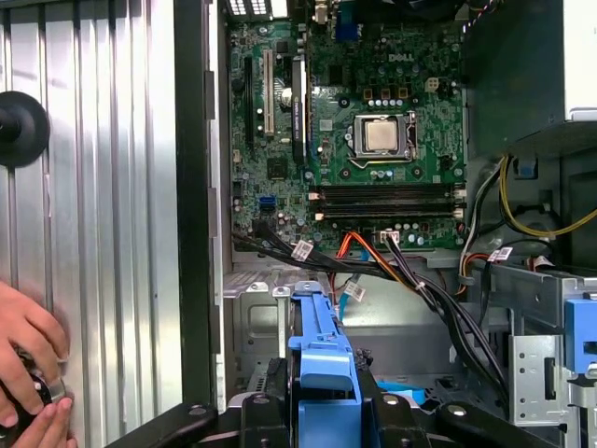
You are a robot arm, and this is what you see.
Operator: Guess how far the desk located at (113, 187) is from the lens.
(A) 14.9 cm (B) 40.8 cm (C) 67.4 cm (D) 24.7 cm
Robot: B
Operator: Depth of the surface at (248, 101) from the viewer?
(A) 76.1 cm (B) 19.4 cm (C) 38.5 cm
Robot: C
Operator: distance from camera to the surface at (68, 81)?
(A) 26.8 cm (B) 40.9 cm
Robot: B
